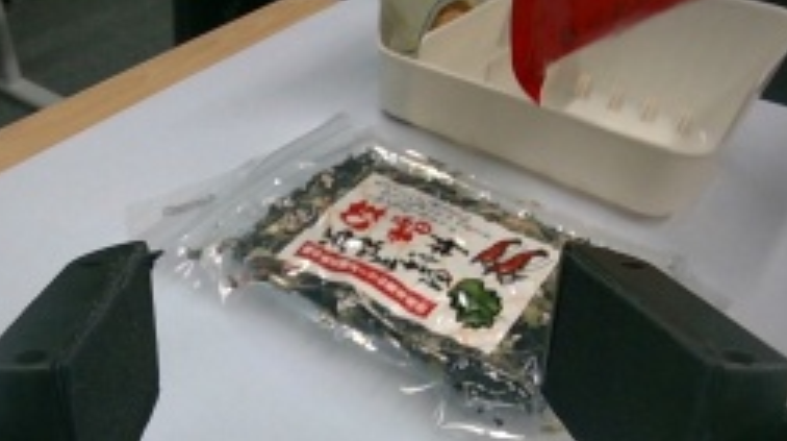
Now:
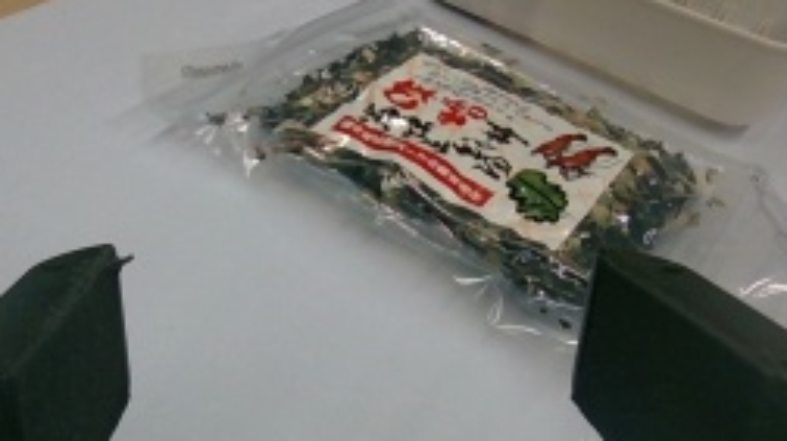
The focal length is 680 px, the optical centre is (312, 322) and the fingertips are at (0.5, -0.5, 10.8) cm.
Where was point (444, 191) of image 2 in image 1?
[392, 307]
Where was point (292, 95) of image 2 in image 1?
[259, 224]
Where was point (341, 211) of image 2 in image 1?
[304, 332]
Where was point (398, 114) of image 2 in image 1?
[352, 235]
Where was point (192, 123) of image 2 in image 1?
[172, 259]
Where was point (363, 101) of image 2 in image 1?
[322, 225]
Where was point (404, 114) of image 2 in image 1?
[358, 234]
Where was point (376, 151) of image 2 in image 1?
[332, 273]
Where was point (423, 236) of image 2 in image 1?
[374, 349]
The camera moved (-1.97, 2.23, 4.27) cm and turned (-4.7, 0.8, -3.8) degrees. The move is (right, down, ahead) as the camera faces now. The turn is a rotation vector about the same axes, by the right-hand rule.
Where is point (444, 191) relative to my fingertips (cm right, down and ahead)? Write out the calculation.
Same point in image 1: (392, 307)
Lens distortion: small
Corrected for the turn = (392, 307) rotated by (4.7, -0.8, 3.8) degrees = (385, 256)
Disparity in y = 256 - 191 = 65 px
Pixels from centre = 256 - 322 = -66 px
Depth = (focal length * move down - pixels from centre * move ahead) / disparity = (680 * 2.23 - (-66) * 4.27) / 65 = (1516.4 - (-281.82)) / 65 = 1798.22 / 65 = 27.7 cm
Right of the camera = (x - centre x) * depth / focal length = (444 - 312) * 27.7 / 680 = 5.4 cm
Down from the camera = (y - centre y) * depth / focal length = (191 - 322) * 27.7 / 680 = -5.3 cm
Offset = (right, down, depth) - fingertips = (5.4, -5.3, 27.7) - (0.5, -0.5, 10.8) = (4.9, -4.8, 16.9) cm
Would closing now pinch that exact spot? no
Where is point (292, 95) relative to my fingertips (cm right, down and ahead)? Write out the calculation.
Same point in image 1: (259, 224)
Lens distortion: small
Corrected for the turn = (259, 224) rotated by (4.7, -0.8, 3.8) degrees = (257, 162)
Disparity in y = 162 - 95 = 67 px
Pixels from centre = 162 - 322 = -160 px
Depth = (focal length * move down - pixels from centre * move ahead) / disparity = (680 * 2.23 - (-160) * 4.27) / 67 = (1516.4 - (-683.2)) / 67 = 2199.6 / 67 = 32.8 cm
Right of the camera = (x - centre x) * depth / focal length = (292 - 312) * 32.8 / 680 = -1.0 cm
Down from the camera = (y - centre y) * depth / focal length = (95 - 322) * 32.8 / 680 = -10.9 cm
Offset = (right, down, depth) - fingertips = (-1.0, -10.9, 32.8) - (0.5, -0.5, 10.8) = (-1.5, -10.4, 22.0) cm
Would closing now pinch that exact spot? no
